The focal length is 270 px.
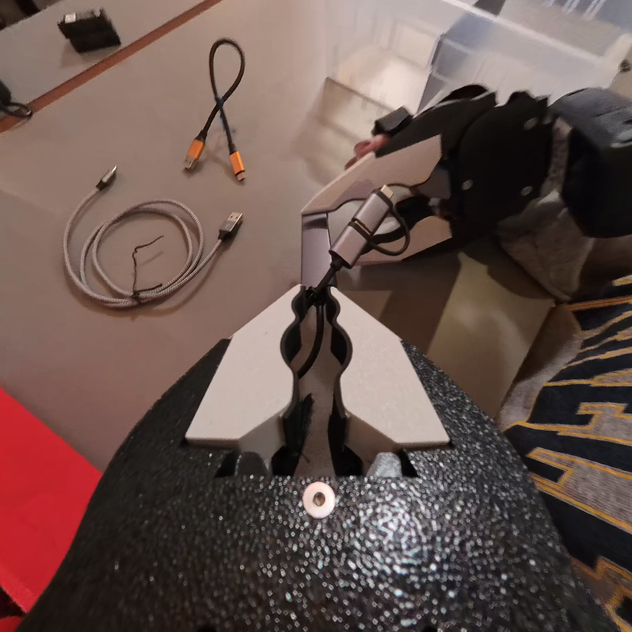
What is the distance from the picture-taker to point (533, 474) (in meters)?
0.156

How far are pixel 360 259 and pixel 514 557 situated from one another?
0.630 ft

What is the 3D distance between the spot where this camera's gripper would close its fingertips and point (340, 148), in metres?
0.233

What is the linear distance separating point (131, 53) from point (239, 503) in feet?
1.773

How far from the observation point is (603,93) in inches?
5.52

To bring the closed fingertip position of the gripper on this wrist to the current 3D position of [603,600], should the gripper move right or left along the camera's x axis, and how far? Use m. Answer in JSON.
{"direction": "right", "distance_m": 0.121}

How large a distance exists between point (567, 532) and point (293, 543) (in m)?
0.168

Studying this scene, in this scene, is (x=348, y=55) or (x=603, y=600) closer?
(x=603, y=600)

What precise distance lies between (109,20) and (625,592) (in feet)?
2.260

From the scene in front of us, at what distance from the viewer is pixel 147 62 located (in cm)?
34.7

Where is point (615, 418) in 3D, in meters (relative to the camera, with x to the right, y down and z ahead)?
(0.165, 0.057, 0.146)

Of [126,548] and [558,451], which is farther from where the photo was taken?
[558,451]

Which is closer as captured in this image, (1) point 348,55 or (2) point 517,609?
(2) point 517,609

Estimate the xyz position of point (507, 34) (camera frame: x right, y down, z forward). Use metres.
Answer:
(0.153, -0.225, 0.212)

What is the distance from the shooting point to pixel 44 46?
13.91 inches

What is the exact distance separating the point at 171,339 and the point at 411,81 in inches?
14.13

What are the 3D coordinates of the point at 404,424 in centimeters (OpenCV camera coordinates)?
(2.2, 2.8, 6.7)

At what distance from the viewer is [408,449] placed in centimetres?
6.3

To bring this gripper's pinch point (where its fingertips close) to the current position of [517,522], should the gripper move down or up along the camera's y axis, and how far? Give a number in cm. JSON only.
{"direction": "down", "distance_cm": 5.4}

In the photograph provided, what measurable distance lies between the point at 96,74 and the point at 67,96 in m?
0.047

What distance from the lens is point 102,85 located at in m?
0.331

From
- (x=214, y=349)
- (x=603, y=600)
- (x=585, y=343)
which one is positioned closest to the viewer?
(x=214, y=349)

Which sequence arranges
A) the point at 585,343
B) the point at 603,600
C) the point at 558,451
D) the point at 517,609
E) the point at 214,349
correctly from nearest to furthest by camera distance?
the point at 517,609, the point at 214,349, the point at 603,600, the point at 558,451, the point at 585,343

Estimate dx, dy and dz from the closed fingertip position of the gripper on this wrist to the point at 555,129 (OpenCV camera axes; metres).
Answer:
(0.141, -0.095, 0.004)

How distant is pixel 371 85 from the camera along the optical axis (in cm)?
31.5

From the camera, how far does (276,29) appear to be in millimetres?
375

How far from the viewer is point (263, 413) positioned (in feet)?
0.228
